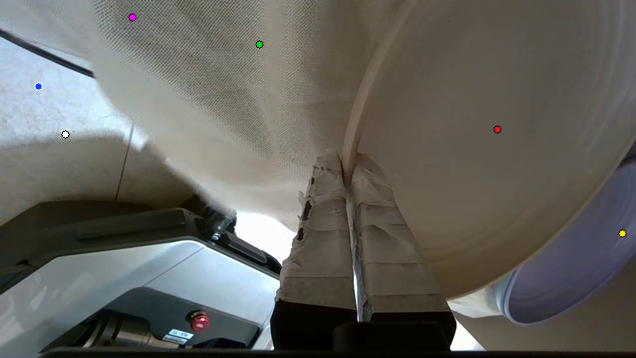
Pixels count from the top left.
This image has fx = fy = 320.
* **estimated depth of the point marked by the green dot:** 0.127m
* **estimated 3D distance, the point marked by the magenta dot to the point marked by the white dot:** 0.504m
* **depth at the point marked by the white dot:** 0.500m
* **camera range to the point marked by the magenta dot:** 0.117m
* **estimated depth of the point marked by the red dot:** 0.189m
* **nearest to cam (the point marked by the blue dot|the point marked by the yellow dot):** The point marked by the yellow dot
